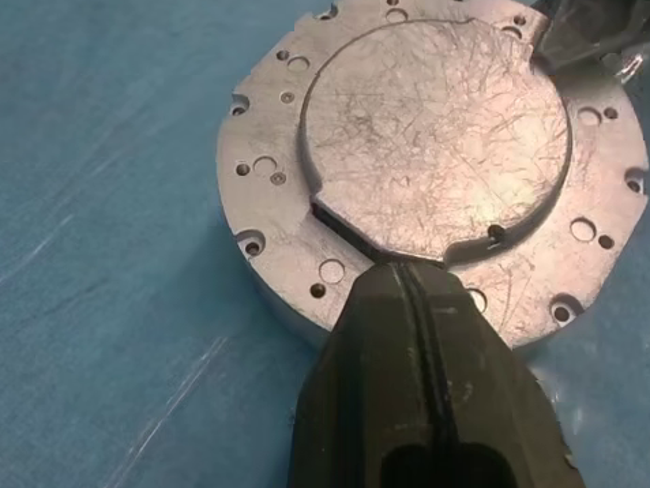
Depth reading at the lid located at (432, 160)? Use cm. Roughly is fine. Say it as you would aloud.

eleven centimetres

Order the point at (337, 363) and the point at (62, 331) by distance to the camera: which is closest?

the point at (337, 363)

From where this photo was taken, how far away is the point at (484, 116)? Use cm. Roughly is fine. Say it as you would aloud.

eleven centimetres

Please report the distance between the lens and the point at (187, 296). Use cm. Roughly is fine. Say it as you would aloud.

fourteen centimetres

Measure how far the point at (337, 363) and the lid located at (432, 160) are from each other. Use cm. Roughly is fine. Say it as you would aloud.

five centimetres

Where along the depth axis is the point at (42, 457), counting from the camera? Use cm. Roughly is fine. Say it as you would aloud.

twelve centimetres

